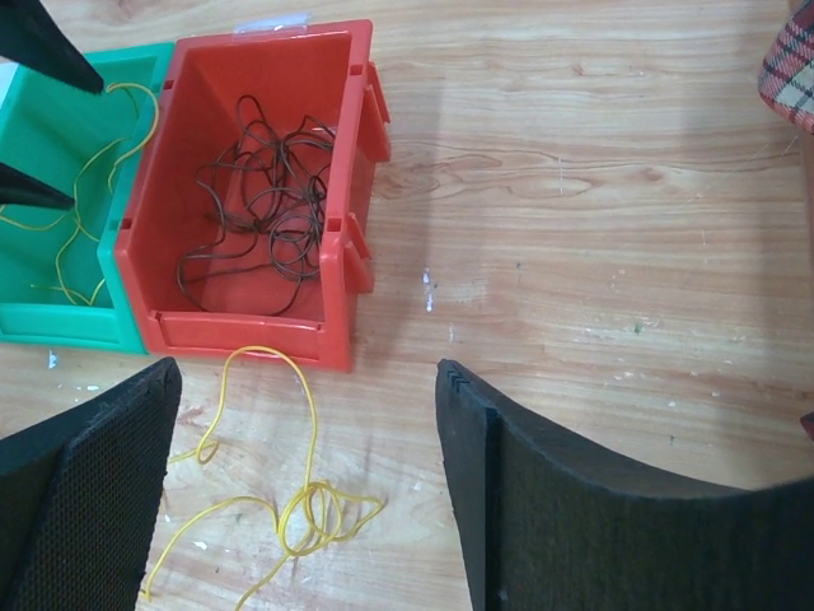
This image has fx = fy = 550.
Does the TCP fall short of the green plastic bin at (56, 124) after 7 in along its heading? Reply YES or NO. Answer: YES
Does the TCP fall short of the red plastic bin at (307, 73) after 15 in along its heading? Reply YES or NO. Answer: NO
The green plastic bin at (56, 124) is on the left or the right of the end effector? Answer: From what I can see, left.
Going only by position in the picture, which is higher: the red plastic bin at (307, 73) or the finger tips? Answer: In the picture, the red plastic bin at (307, 73) appears higher than the finger tips.
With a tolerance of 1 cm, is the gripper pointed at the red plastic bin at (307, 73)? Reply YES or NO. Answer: NO
